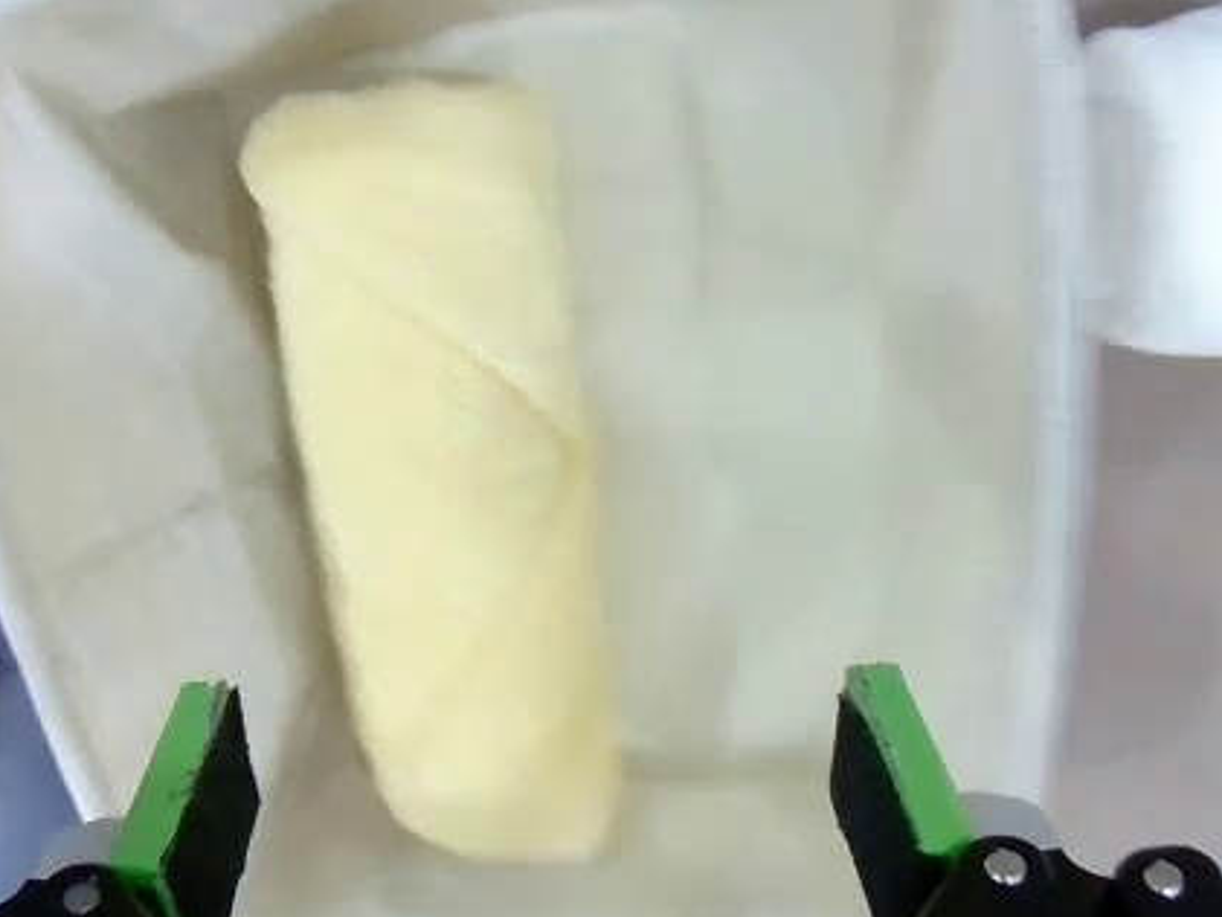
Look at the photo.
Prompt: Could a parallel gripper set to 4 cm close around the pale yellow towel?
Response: nope

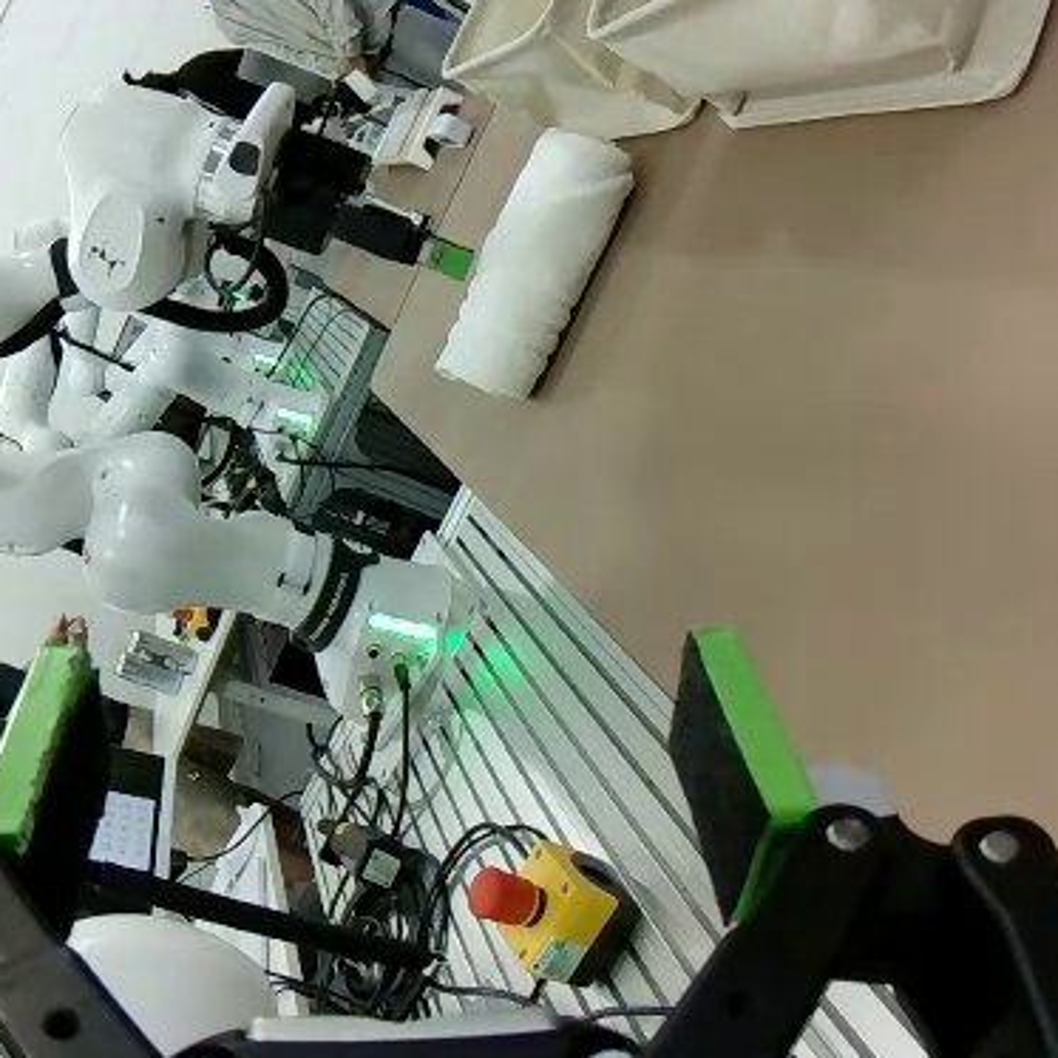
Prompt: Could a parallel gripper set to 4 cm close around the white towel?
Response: nope

